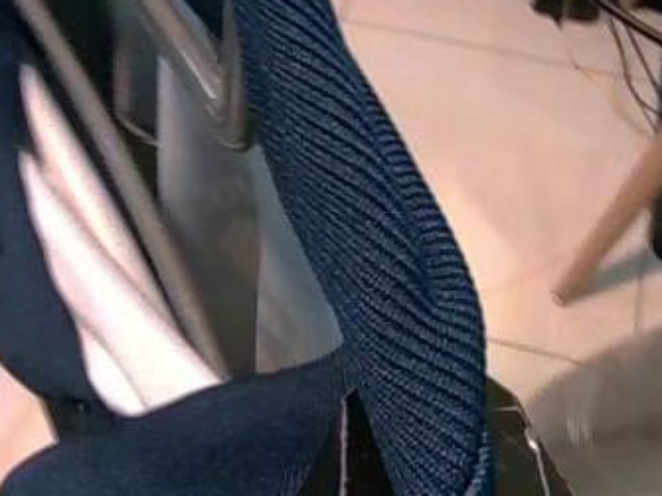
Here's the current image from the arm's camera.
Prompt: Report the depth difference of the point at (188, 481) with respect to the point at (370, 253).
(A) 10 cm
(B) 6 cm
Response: B

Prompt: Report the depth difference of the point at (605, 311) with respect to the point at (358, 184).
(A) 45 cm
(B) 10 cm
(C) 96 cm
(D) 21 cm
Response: C

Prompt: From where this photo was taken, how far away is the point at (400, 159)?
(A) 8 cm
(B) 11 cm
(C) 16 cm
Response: A

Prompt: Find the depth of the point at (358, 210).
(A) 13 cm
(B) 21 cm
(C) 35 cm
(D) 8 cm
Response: D

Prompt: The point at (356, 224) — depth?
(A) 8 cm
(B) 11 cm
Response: A

